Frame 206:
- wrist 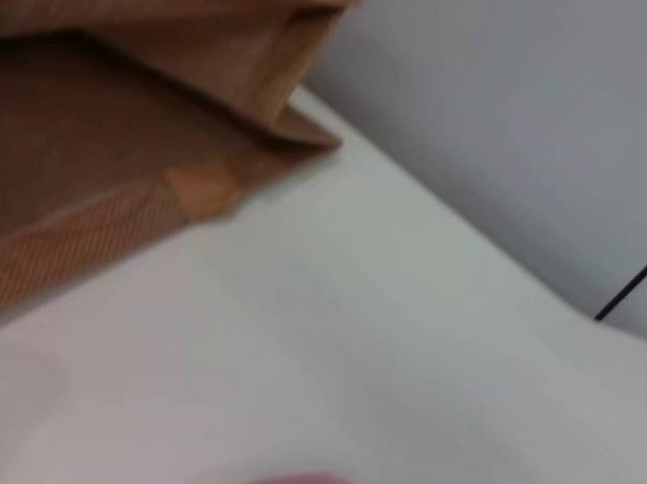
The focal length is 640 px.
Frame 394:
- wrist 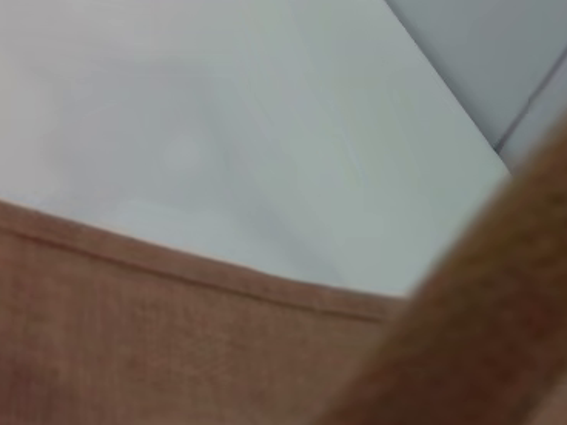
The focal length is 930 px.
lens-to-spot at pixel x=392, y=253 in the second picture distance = 39 cm.
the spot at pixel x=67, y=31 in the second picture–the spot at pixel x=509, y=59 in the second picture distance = 23 cm.
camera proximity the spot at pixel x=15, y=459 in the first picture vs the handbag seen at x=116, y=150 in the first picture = The spot at pixel x=15, y=459 in the first picture.
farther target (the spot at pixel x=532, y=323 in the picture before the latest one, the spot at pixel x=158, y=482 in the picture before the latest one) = The spot at pixel x=532, y=323 in the picture before the latest one.
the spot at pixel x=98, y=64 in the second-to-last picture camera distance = 41 cm.
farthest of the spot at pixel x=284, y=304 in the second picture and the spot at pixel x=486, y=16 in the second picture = The spot at pixel x=486, y=16 in the second picture.
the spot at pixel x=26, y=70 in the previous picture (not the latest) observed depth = 39 cm.
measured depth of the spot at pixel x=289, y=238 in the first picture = 36 cm.
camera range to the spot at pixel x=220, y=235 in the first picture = 35 cm.
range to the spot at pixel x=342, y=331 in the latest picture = 34 cm.
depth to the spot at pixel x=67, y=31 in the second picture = 42 cm.
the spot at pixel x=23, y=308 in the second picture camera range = 30 cm.
